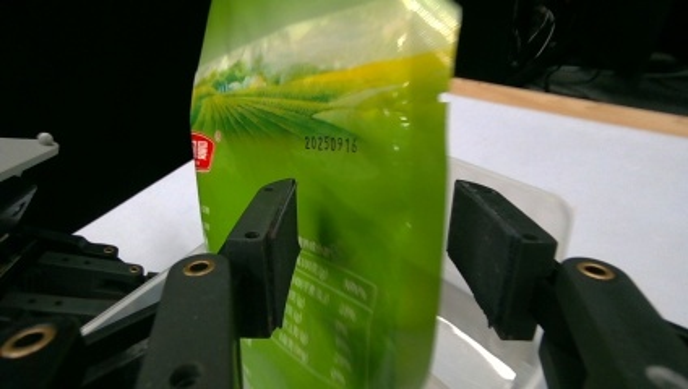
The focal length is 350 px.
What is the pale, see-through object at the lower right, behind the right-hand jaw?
It is a clear plastic container.
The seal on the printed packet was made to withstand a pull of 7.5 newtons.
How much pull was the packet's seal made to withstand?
7.5 newtons
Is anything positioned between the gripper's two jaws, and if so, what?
Yes, a green, shiny packet stands between the jaws, though it isn't clear whether they are touching it.
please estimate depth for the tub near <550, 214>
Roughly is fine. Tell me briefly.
6 in, roughly.
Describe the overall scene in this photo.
A black gripper with two jaws is positioned around an upright, shiny packet with a farm-field picture and printed text. The packet is in front of or inside a clear plastic container on a white surface with a wood-coloured edge. The background is dark, and more black mechanical parts are visible on the left.
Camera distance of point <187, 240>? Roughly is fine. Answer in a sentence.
Point <187, 240> sits about 12 in away.
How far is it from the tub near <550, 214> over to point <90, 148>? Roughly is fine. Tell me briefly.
Approximately 36 in.
